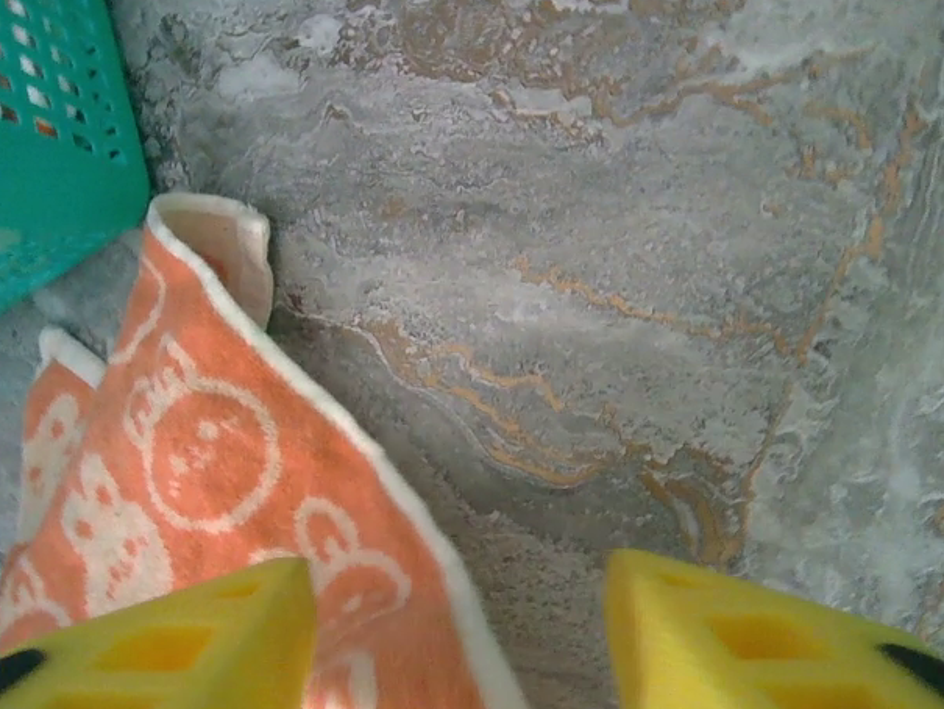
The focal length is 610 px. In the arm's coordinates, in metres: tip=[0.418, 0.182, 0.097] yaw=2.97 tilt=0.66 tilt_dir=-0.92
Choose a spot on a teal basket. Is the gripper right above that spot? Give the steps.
Teal basket: pixel (50, 180)
Spot straight below the gripper: (604, 480)
Error right in the picture ≈ -0.161 m
Error up in the picture ≈ 0.093 m
Picture right, in the arm's axes = (cos(yaw), sin(yaw)) = (cos(2.97), sin(2.97)) = (-0.985, 0.171)
Picture up, in the arm's axes = (-sin(yaw), cos(yaw)) = (-0.171, -0.985)
Move = error right × picture right + error up × picture up = -0.161 × (-0.985, 0.171) + 0.093 × (-0.171, -0.985) = (0.143, -0.119) m
Target = tip + move = (0.418, 0.182) + (0.143, -0.119) = (0.561, 0.063) m
Length of the move = √(0.143² + (-0.119)²) = 0.186 m
Lined up (within 0.02 m)? 0.186 ≥ 0.02, so no
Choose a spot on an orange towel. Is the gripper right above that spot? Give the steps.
Orange towel: pixel (189, 459)
Spot straight below the gripper: (604, 480)
Error right in the picture ≈ -0.120 m
Error up in the picture ≈ 0.003 m
Picture right, in the arm's axes = (cos(yaw), sin(yaw)) = (cos(2.97), sin(2.97)) = (-0.985, 0.171)
Picture up, in the arm's axes = (-sin(yaw), cos(yaw)) = (-0.171, -0.985)
Move = error right × picture right + error up × picture up = -0.120 × (-0.985, 0.171) + 0.003 × (-0.171, -0.985) = (0.118, -0.023) m
Target = tip + move = (0.418, 0.182) + (0.118, -0.023) = (0.536, 0.159) m
Length of the move = √(0.118² + (-0.023)²) = 0.120 m
Lined up (within 0.02 m)? 0.120 ≥ 0.02, so no
